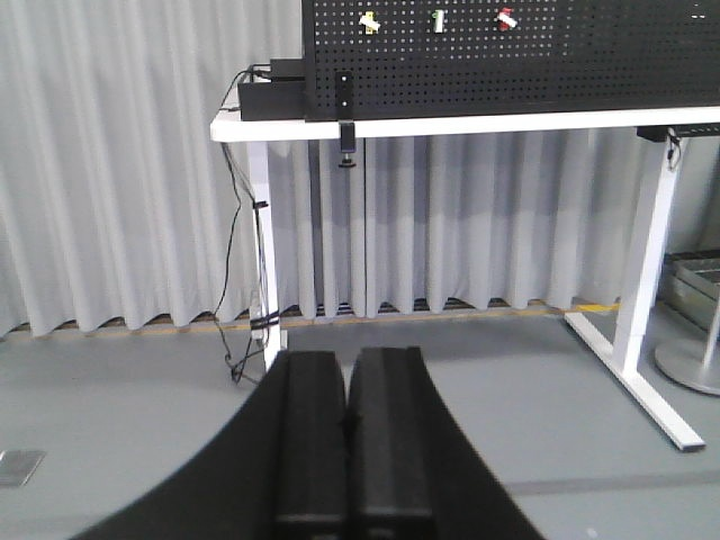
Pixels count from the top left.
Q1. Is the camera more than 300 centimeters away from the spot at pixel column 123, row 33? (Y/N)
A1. N

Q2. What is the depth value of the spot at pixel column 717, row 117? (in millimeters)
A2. 1122 millimeters

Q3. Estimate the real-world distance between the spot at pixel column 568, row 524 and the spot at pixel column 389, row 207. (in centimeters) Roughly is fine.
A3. 105 centimeters

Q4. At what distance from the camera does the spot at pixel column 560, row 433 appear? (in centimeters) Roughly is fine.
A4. 147 centimeters

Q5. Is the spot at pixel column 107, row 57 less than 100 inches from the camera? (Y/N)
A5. Y

